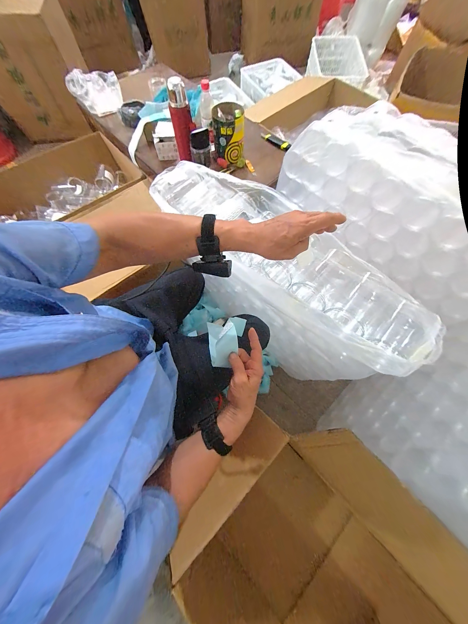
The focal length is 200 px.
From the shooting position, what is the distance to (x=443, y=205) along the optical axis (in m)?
0.456

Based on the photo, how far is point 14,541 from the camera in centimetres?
13.5

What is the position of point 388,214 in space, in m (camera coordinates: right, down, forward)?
(0.428, -0.270, 0.557)

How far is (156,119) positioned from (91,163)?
596 mm

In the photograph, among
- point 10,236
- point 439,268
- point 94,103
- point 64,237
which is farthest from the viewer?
point 94,103

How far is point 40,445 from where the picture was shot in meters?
0.177

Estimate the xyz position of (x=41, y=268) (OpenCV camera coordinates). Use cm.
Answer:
(-22.1, -5.0, 23.1)

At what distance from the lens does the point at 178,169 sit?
0.517 meters

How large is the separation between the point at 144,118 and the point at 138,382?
45.35 inches

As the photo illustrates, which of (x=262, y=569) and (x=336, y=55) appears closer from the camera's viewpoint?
(x=262, y=569)

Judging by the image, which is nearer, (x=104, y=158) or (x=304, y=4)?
(x=104, y=158)

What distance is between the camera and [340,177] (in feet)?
1.939

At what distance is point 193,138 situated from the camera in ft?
2.450

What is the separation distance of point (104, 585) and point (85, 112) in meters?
1.710

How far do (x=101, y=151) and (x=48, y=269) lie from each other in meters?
1.355

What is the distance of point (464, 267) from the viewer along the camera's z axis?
19.90 inches

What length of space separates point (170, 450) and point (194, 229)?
0.413 m

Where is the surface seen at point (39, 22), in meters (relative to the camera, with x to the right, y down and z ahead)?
(-1.110, -1.652, 1.146)

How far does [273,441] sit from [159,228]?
25.93 inches

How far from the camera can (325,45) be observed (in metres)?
1.571

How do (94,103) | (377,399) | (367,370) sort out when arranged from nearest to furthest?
(367,370)
(377,399)
(94,103)

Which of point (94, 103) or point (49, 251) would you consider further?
point (94, 103)

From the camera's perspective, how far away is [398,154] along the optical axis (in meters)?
0.518
